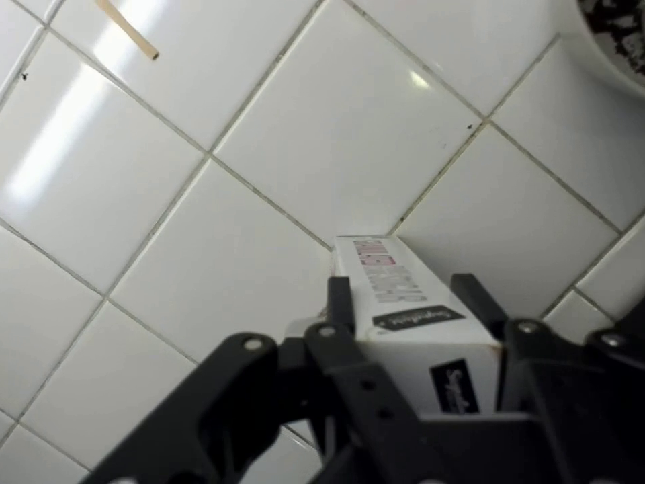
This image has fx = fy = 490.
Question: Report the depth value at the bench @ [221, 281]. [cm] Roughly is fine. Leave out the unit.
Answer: 30

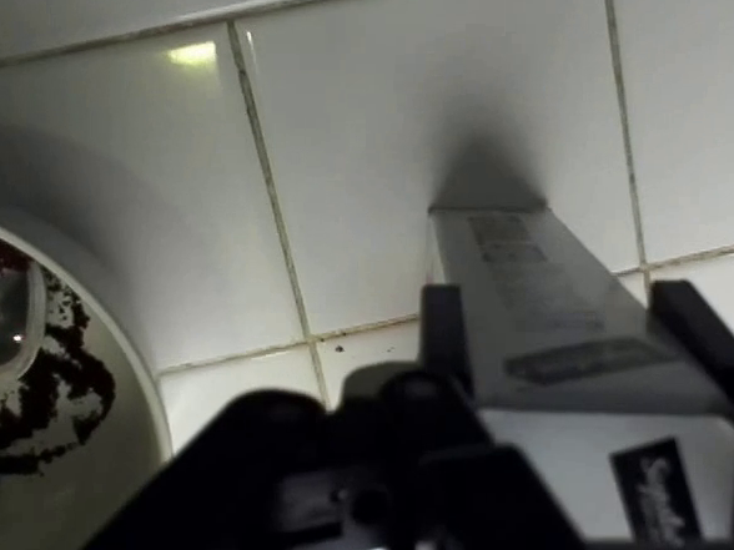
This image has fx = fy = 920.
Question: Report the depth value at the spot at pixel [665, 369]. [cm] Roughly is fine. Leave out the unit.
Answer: 14

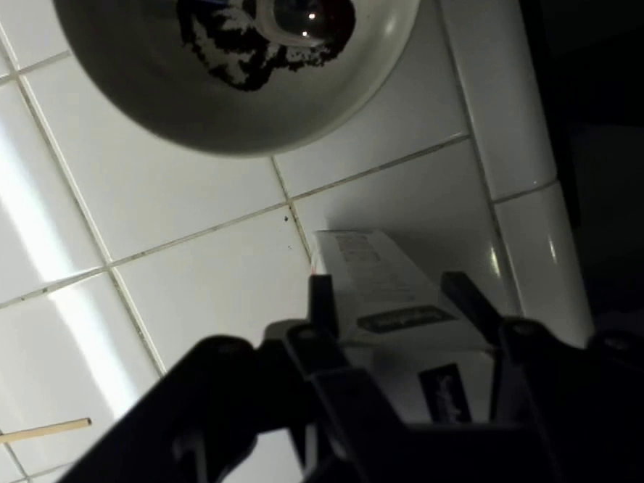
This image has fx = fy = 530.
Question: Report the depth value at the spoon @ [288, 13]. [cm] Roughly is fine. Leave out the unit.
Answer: 25

